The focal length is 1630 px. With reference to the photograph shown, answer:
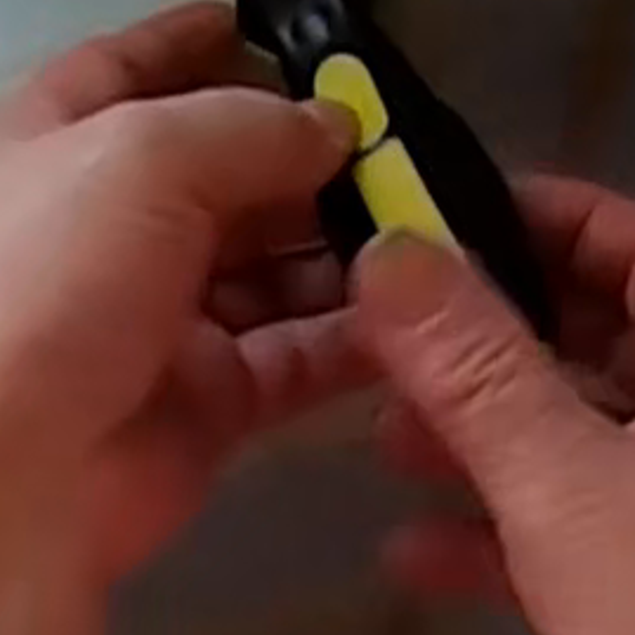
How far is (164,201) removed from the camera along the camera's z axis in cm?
24.4

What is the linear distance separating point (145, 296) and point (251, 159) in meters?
0.031

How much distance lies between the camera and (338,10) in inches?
12.26

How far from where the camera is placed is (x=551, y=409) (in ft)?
0.790

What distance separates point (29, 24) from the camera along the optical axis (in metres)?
0.346

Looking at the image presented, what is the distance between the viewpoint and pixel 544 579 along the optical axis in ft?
0.779

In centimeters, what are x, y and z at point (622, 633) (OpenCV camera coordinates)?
(4.4, 4.5, 23.3)

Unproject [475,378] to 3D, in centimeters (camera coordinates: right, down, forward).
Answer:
(2.3, 0.9, 24.2)

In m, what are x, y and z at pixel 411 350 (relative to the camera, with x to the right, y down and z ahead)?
(0.014, 0.005, 0.243)

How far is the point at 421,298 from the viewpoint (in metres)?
0.244

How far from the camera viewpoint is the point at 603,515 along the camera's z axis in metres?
0.236

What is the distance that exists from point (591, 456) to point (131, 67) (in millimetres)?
127

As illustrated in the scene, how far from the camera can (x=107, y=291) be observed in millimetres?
239

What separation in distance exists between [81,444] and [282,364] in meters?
0.072

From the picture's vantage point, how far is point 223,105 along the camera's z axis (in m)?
0.260
